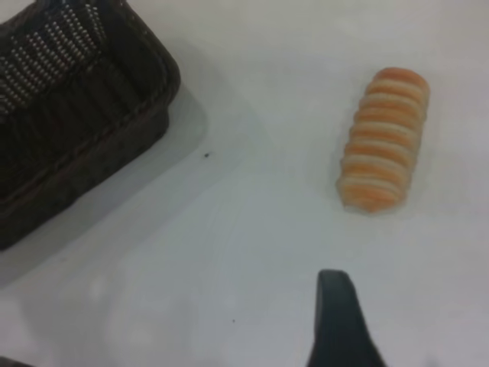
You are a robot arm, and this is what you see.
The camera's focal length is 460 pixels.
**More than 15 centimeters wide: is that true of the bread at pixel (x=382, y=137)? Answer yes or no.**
no

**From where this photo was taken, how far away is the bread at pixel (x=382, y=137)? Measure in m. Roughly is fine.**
0.42 meters

